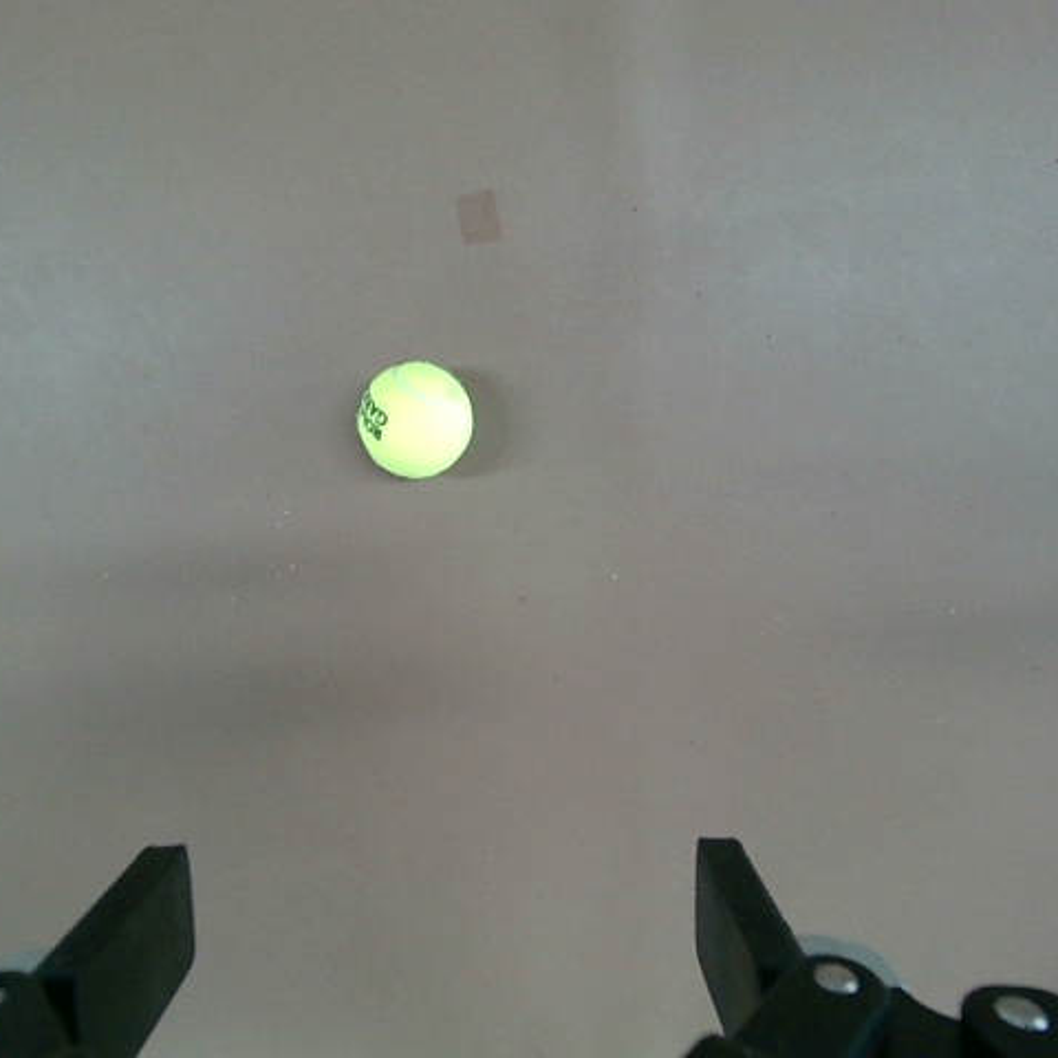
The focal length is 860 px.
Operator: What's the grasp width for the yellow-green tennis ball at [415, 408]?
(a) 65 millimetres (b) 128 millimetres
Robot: a
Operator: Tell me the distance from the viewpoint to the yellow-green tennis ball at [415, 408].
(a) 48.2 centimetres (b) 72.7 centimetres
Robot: a
